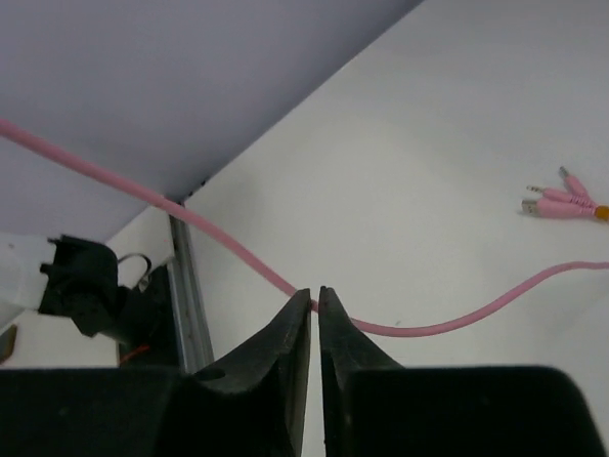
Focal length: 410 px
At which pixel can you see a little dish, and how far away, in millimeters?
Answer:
not in this picture
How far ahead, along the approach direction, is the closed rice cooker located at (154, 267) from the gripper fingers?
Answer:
no closed rice cooker visible
